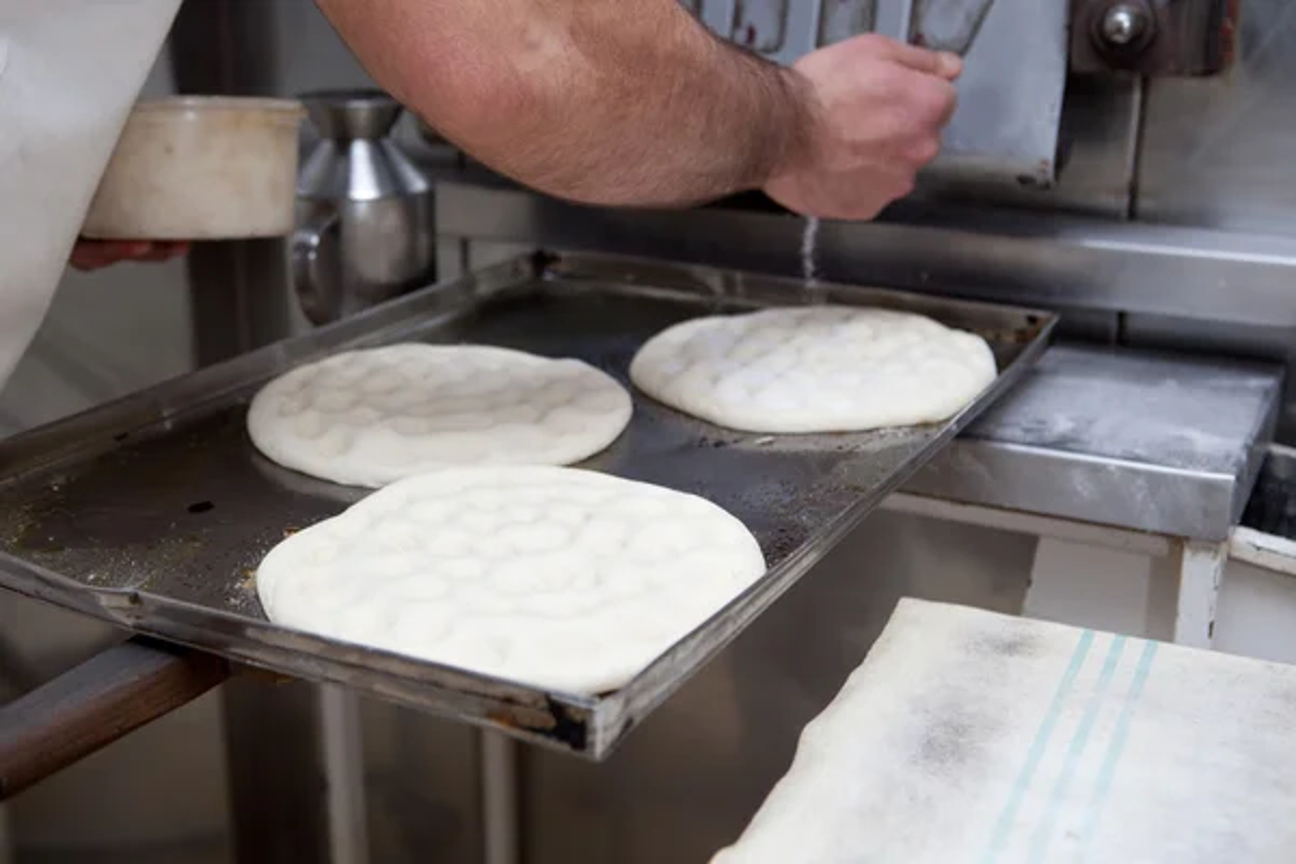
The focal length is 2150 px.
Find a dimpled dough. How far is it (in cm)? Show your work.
Location: (517, 575)
Opposite edges: (258, 575), (763, 571)
Span in pixels = √((763 − 258)² + (575 − 571)²) = 505 px
True span ≈ 25.2 cm
Depth = focal length × true span ÷ span in pixels = 2150 × 25.2 ÷ 505 = 107.3 cm
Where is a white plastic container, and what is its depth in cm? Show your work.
Location: (201, 171)
Opposite edges: (91, 201), (297, 145)
Span in pixels = √((297 − 91)² + (201 − 145)²) = 213 px
True span ≈ 12.6 cm
Depth = focal length × true span ÷ span in pixels = 2150 × 12.6 ÷ 213 = 127.2 cm
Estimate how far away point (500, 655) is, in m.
1.00
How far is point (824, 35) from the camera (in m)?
1.45
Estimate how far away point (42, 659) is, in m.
1.57
